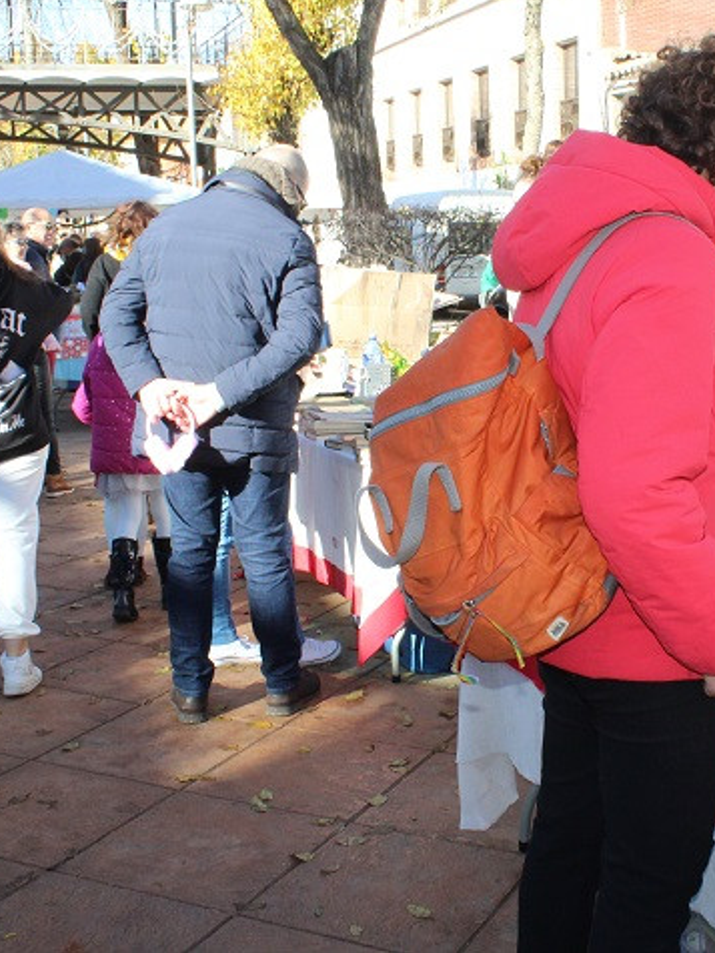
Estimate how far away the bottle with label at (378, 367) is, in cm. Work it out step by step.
Edges: (375, 335), (367, 398)
True size ≈ 28.9 cm
Size in pixels = sqrt((375 - 367)^2 + (398 - 335)^2) = 64 px
Focal length ≈ 1210 px
Distance = focal length * true size / size in pixels = 1210 * 28.9 / 64 = 546.4 cm
